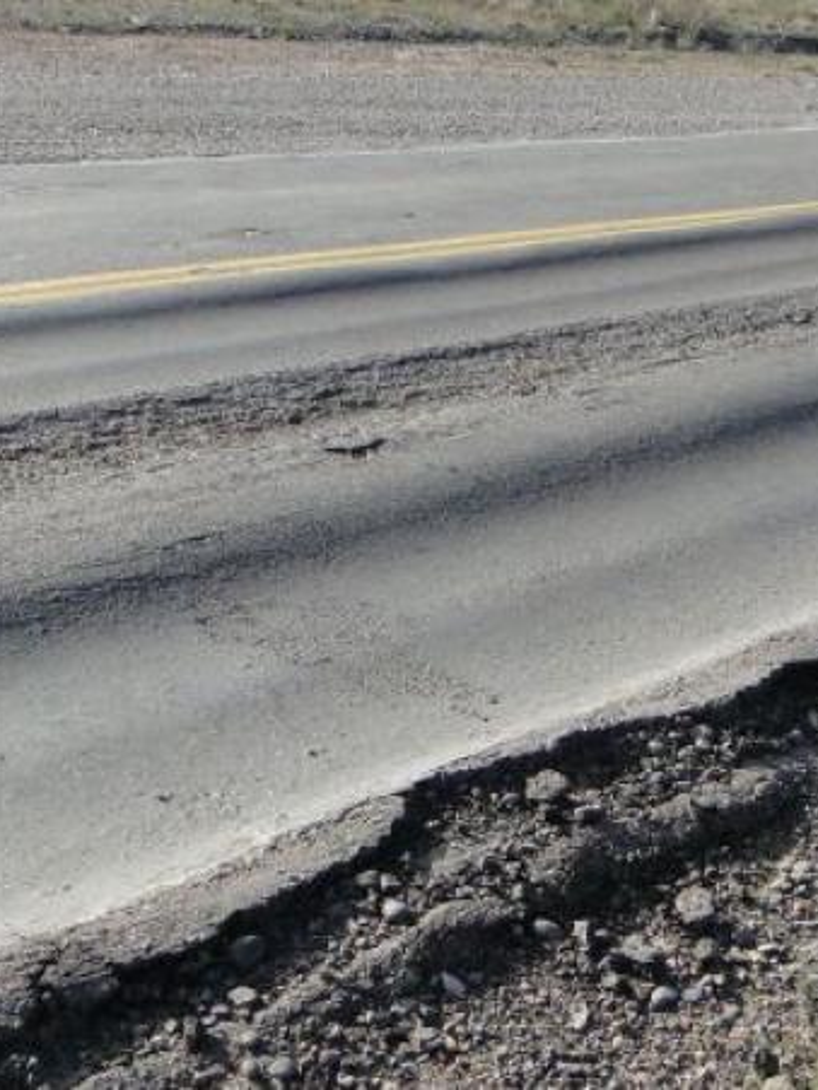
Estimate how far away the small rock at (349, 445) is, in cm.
623.2
